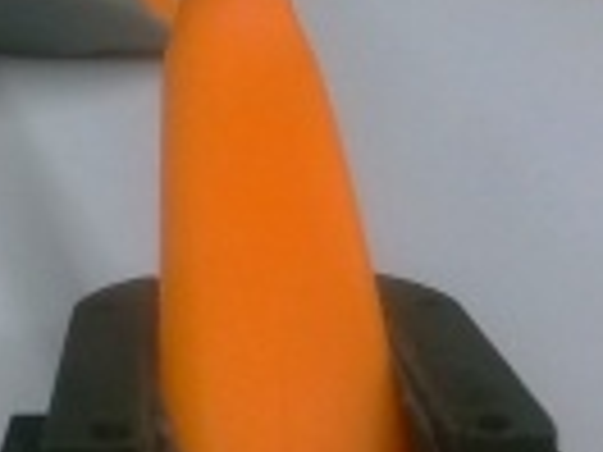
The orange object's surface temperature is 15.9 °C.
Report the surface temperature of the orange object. The orange object's surface temperature is 15.9 °C.
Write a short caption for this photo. A blurry close-up of a smooth orange object between dark gripper fingers against a pale grey background.
What is the true 3D distance from the point at pixel (280, 445) to pixel (417, 15) (inches)? Number only. 10.4
Estimate how far from the lens the point at pixel (280, 445) is. (Unit: inches) Number only. 3.2
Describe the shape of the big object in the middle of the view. Long, tapering towards the top
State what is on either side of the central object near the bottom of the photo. A dark gripper finger is on each side of the orange object.
Depth check: which is nearer the camera, pixel (440, 426) or pixel (541, 221)? pixel (440, 426)
Would you say pixel (417, 15) or pixel (57, 308) is farther from the camera? pixel (417, 15)
